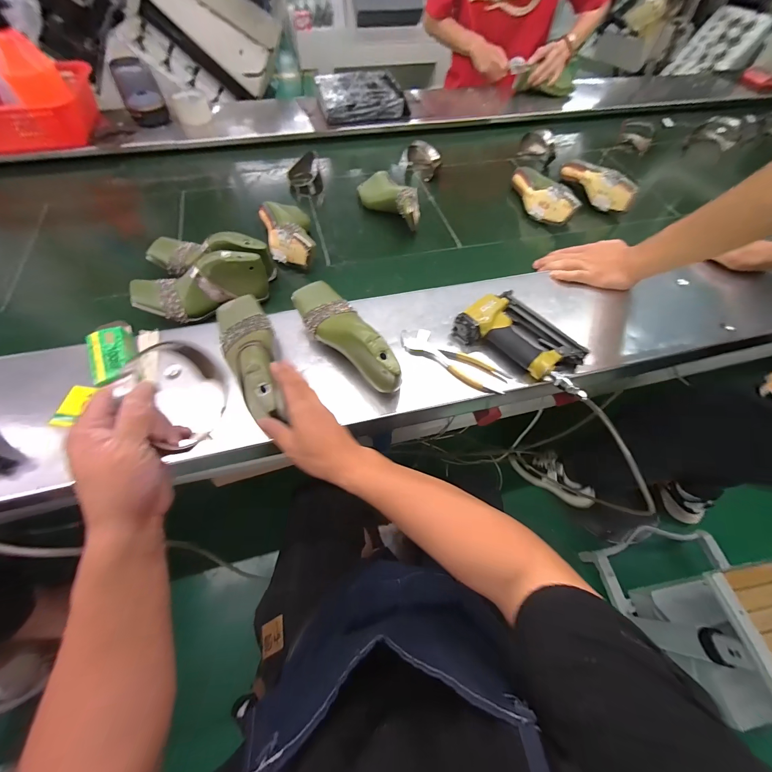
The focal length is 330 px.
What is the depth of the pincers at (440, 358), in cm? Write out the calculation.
Edge pixels: (401, 335), (504, 393)
True size: about 20.0 cm
Size in the image = sqrt((504 - 401)^2 + (393 - 335)^2) = 118 px
Distance from the camera = focal length * true size / size in the image = 330 * 20.0 / 118 = 55.9 cm
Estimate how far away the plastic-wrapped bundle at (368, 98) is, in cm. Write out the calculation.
Edge pixels: (317, 101), (404, 93)
True size: about 26.8 cm
Size in the image = sqrt((404 - 317)^2 + (101 - 93)^2) = 87 px
Distance from the camera = focal length * true size / size in the image = 330 * 26.8 / 87 = 101.7 cm
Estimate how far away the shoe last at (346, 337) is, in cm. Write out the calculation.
Edge pixels: (298, 289), (398, 389)
True size: about 22.1 cm
Size in the image = sqrt((398 - 298)^2 + (389 - 289)^2) = 141 px
Distance from the camera = focal length * true size / size in the image = 330 * 22.1 / 141 = 51.7 cm
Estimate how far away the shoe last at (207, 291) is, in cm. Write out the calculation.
Edge pixels: (132, 306), (264, 265)
True size: about 25.2 cm
Size in the image = sqrt((264 - 132)^2 + (306 - 265)^2) = 138 px
Distance from the camera = focal length * true size / size in the image = 330 * 25.2 / 138 = 60.3 cm
